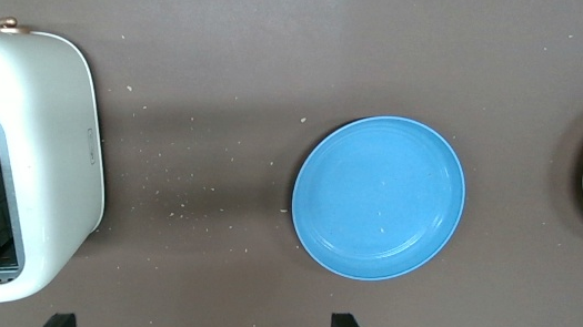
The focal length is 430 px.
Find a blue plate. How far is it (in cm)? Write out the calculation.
Pixel: (380, 188)
Endpoints: (316, 260), (440, 136)
Size in pixels = √((440 − 316)² + (260 − 136)²) = 175 px
Physical size ≈ 19.8 cm
Depth = focal length × physical size ÷ size in pixels = 430 × 19.8 ÷ 175 = 48.7 cm
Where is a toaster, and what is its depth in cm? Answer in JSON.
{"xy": [4, 93], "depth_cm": 31.5}
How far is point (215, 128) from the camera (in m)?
0.488
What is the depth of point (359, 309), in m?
0.552
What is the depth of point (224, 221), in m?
0.517
